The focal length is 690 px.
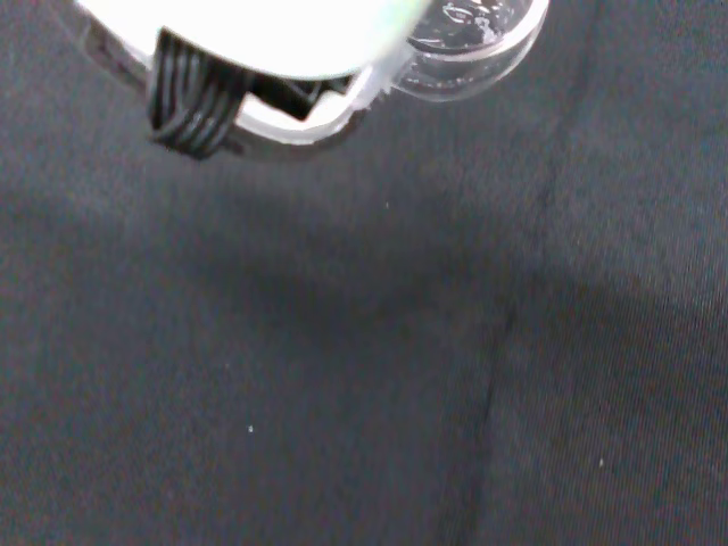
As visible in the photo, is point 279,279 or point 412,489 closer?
point 412,489

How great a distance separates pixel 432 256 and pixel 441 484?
0.06 metres

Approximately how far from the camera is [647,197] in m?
0.18

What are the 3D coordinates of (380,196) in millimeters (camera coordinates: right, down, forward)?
(3, -20, 179)

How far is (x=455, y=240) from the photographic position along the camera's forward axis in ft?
0.56

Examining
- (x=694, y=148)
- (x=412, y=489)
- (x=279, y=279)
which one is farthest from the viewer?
(x=694, y=148)

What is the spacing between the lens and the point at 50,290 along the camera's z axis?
16.4 centimetres

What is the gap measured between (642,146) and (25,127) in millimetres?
166

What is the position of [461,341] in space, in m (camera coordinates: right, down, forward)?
(0.021, 0.015, 0.158)

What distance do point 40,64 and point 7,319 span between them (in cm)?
8.4

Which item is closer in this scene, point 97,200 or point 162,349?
point 162,349

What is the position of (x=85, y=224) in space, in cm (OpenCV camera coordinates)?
(-7.0, -1.2, 17.4)

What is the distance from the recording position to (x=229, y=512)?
13.8 centimetres

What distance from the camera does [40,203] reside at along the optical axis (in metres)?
0.18

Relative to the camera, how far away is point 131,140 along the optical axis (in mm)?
188

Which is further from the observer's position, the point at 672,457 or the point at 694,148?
the point at 694,148

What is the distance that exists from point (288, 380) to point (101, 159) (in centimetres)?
8.2

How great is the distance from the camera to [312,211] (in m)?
0.18

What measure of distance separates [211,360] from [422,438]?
50 mm

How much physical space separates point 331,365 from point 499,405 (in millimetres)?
38

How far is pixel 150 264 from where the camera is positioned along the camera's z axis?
0.17m

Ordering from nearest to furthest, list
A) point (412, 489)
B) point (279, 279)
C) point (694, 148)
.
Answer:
point (412, 489) < point (279, 279) < point (694, 148)

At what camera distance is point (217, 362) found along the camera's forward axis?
0.15 meters
